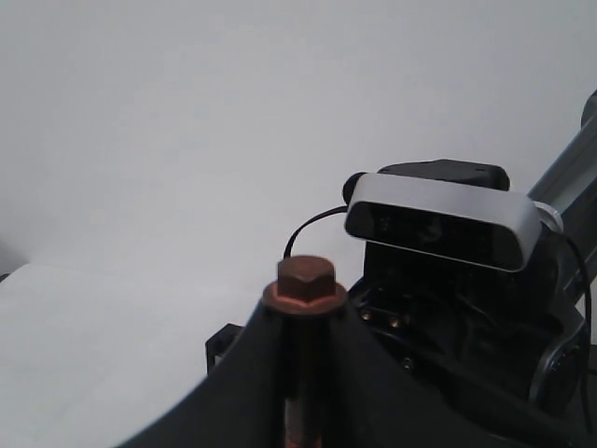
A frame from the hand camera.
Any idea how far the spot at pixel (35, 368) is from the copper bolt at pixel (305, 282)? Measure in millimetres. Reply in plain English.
The Euclidean distance from the spot at pixel (35, 368) to the copper bolt at pixel (305, 282) measures 535 mm.

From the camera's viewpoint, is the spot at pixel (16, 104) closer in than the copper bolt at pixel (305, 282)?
No

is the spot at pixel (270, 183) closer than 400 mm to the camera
No

